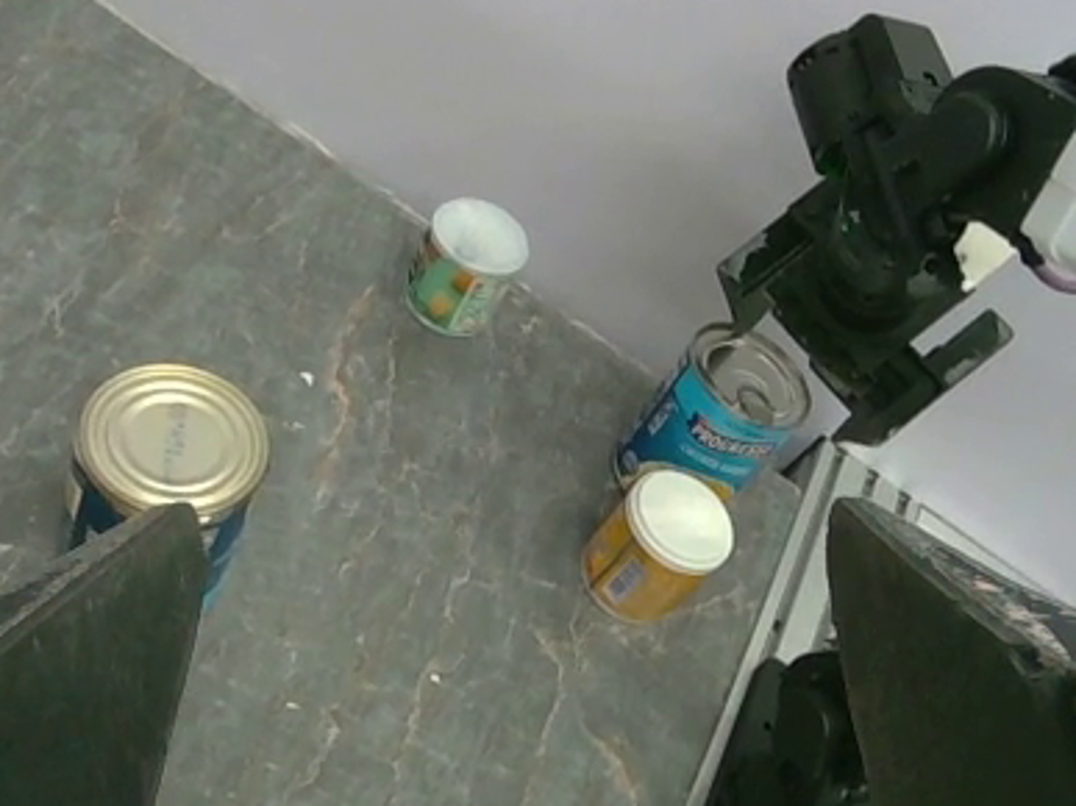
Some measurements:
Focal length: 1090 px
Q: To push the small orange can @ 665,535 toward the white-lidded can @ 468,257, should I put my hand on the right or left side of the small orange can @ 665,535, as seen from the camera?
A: right
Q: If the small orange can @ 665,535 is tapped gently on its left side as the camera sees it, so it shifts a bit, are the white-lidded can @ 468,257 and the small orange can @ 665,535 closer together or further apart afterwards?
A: further apart
